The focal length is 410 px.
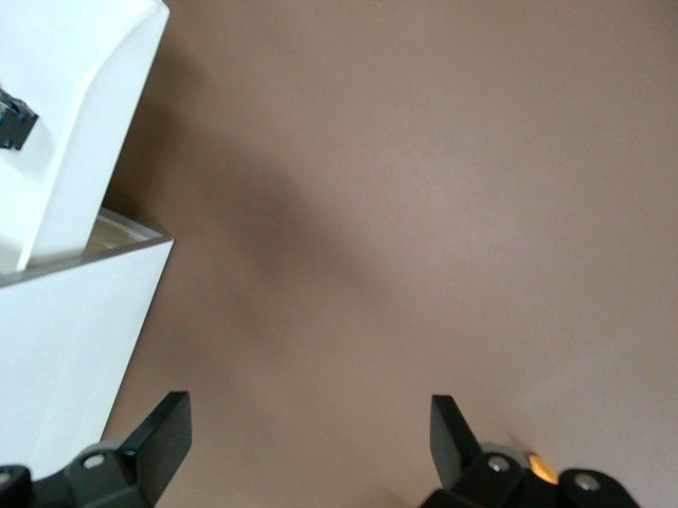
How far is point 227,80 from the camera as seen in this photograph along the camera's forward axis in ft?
1.438

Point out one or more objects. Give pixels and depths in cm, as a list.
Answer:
- drawer [79, 127]: 26.5 cm

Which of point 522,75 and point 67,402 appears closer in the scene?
point 67,402

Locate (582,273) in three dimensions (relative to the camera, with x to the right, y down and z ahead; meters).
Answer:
(0.261, 0.019, 0.441)

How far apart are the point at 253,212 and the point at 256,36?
7.28 inches

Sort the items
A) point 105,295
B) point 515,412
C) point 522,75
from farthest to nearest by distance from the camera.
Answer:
point 515,412 → point 522,75 → point 105,295

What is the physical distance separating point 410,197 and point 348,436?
0.969ft

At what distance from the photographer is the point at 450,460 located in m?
0.121

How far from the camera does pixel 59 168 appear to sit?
262 mm

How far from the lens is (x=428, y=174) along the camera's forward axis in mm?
438

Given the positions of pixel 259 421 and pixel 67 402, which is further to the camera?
pixel 259 421

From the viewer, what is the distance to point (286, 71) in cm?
43.2

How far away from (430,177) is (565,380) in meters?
0.278

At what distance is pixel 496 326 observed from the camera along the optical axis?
459 mm

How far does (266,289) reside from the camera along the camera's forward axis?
473 millimetres

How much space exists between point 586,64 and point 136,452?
49.0cm

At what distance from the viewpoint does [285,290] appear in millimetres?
471

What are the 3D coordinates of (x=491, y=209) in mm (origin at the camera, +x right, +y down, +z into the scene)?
(160, -50, 438)
